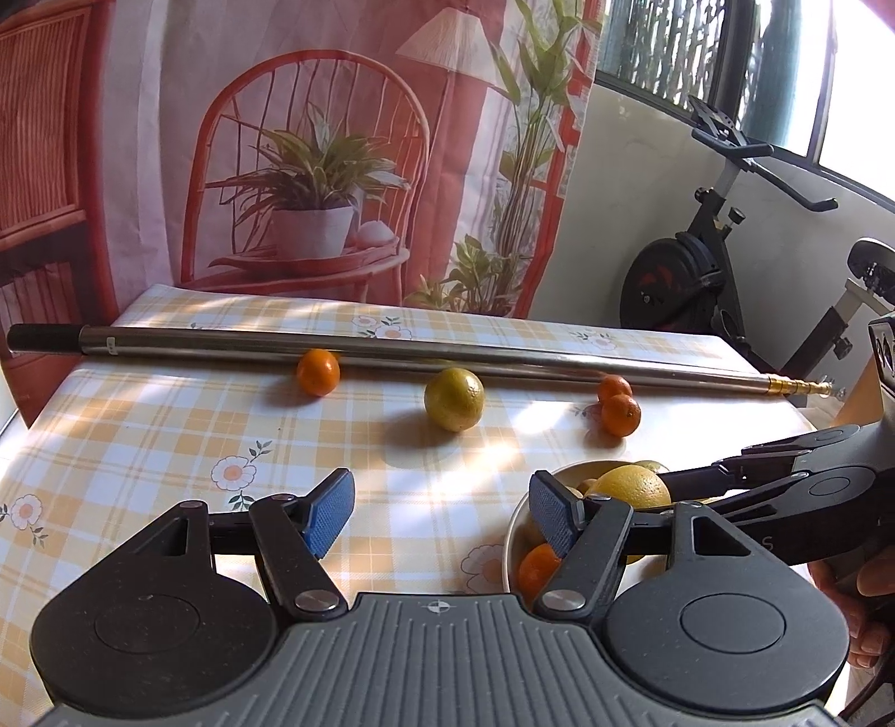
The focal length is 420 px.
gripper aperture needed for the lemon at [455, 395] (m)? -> approximately 0.045m
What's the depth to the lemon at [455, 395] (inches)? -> approximately 12.0in
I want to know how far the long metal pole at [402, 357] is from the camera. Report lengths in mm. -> approximately 366mm
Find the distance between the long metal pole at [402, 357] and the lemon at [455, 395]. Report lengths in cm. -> approximately 8.1cm
